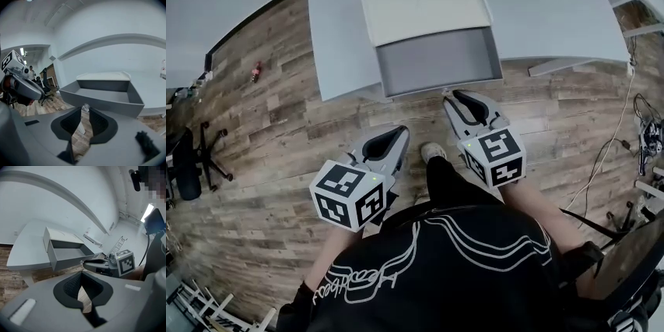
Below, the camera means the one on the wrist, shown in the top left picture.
Q: Depth comparison between the spot at column 75, row 121 and the spot at column 100, row 39: which is farther? Answer in a sentence.
A: It would be the spot at column 100, row 39.
Q: Which is nearest the camera out of the spot at column 78, row 104 and the spot at column 125, row 52? Answer in a sentence.
A: That would be the spot at column 78, row 104.
Q: Between the spot at column 125, row 52 and the spot at column 75, row 121, what's the distance? Answer in cm. Tell me briefly.
A: approx 127.1 cm
Q: Depth of the spot at column 87, row 51 from the viewer? Answer in cm. Tell me briefly.
A: Roughly 111.9 cm from the viewpoint.
Q: Quick one: depth of the spot at column 78, row 45? Answer in cm. Answer in a sentence.
A: Its depth is about 106.6 cm.
Q: How far does the spot at column 117, row 77 lie from the point of view of this shot? Answer in cm. Tell me briefly.
A: About 16.6 cm from the camera.
Q: Estimate the true distance between the spot at column 78, row 45 and the spot at column 78, row 104. Answer in cm. Answer in a sentence.
A: It comes to 137.1 cm.
